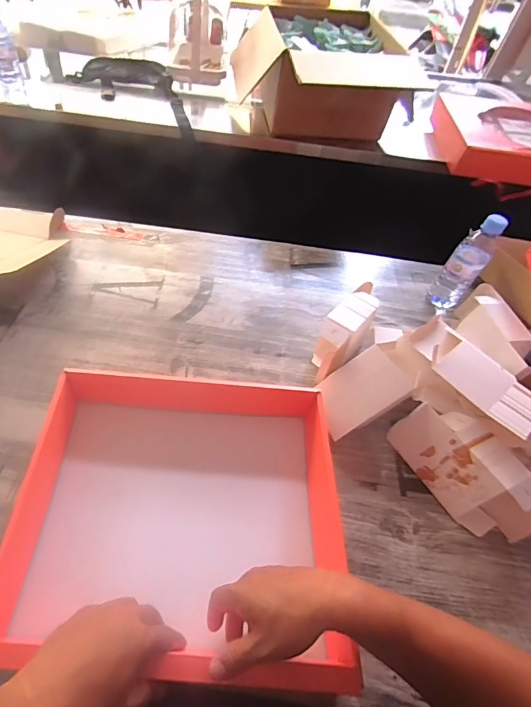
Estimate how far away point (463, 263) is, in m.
0.689
